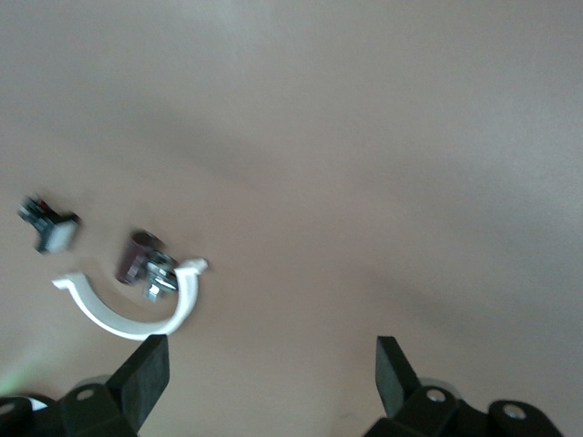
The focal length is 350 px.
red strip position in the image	No red strip in this image
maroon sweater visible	No
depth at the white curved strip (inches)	17.7
